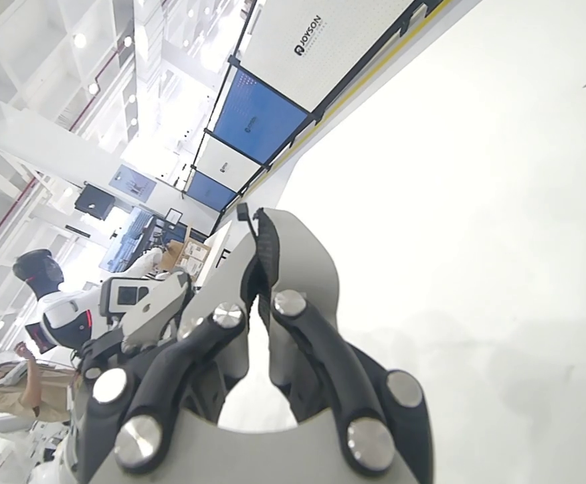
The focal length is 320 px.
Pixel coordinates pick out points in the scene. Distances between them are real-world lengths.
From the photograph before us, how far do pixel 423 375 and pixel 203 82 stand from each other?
6.742 m

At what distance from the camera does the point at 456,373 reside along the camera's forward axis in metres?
0.191

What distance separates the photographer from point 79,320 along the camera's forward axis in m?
1.353

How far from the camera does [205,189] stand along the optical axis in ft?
17.864

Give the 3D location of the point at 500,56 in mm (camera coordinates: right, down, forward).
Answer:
(186, -168, 287)

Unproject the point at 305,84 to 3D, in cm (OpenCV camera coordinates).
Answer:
(12.2, -148.1, 281.9)

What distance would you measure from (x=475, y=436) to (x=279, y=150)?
3861 millimetres

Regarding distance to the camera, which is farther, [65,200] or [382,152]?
[65,200]

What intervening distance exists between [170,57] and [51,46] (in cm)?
199.6

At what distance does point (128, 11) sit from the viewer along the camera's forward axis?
5125 millimetres

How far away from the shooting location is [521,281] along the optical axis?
0.186 metres

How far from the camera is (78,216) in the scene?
5.460 m

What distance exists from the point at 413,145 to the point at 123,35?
7.097 meters

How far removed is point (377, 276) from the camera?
0.293 meters

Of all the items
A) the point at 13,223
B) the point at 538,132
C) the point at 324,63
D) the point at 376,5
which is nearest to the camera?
the point at 538,132

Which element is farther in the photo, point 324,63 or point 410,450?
point 324,63

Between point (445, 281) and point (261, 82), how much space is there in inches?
124.76

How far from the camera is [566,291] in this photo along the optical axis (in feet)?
0.542

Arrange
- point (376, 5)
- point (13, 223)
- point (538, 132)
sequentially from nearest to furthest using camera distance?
1. point (538, 132)
2. point (376, 5)
3. point (13, 223)

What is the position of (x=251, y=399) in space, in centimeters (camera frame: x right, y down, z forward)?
(-5.3, 20.3, 38.9)

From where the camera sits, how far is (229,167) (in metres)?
4.525

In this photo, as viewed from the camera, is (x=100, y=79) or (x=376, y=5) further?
(x=100, y=79)

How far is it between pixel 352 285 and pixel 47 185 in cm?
675.5
